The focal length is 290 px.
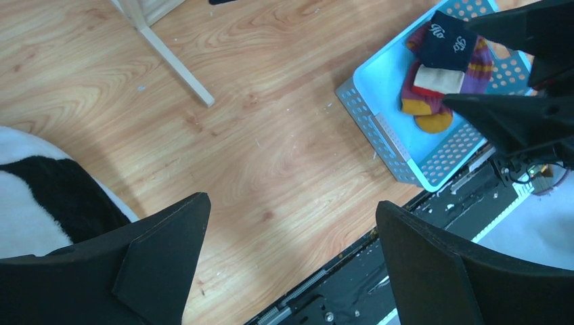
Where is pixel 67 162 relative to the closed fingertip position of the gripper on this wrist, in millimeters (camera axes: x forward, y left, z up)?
(153, 234, 22)

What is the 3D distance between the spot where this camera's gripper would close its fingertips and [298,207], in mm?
303

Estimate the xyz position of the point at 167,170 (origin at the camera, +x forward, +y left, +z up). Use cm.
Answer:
(39.6, 16.9, -0.6)

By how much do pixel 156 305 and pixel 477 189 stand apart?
0.60 metres

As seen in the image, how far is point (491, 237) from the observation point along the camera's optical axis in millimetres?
557

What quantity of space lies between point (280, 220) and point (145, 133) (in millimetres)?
224

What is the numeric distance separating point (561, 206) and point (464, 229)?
0.27 m

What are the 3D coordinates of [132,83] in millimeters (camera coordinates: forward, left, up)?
(385, 212, 109)

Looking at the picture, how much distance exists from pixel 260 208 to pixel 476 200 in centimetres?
41.2

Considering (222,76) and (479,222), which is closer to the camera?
(222,76)

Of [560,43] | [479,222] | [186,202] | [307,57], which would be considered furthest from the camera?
[479,222]

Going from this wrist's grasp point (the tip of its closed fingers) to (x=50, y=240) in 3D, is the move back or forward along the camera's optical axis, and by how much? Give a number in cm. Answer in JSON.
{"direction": "forward", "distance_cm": 5.2}

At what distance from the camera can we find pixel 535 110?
0.729 feet

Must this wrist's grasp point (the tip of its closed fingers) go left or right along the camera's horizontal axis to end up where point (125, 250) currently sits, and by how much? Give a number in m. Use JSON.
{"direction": "left", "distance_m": 0.044}

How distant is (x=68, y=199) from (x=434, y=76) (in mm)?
511

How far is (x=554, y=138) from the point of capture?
22.9cm

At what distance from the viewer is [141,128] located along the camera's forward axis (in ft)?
1.27

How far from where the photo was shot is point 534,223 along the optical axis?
1.942 feet

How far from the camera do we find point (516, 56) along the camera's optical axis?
19.00 inches

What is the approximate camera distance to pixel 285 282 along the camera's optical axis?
440mm

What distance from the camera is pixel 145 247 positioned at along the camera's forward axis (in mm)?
87

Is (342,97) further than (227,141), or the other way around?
(342,97)

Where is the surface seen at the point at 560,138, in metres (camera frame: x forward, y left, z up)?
(0.225, -0.209, 0.021)

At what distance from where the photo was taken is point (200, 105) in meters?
0.41

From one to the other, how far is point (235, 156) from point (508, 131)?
32.1 centimetres

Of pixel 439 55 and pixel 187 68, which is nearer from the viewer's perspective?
pixel 187 68

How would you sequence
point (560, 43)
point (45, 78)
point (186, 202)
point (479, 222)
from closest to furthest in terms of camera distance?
point (186, 202) → point (560, 43) → point (45, 78) → point (479, 222)
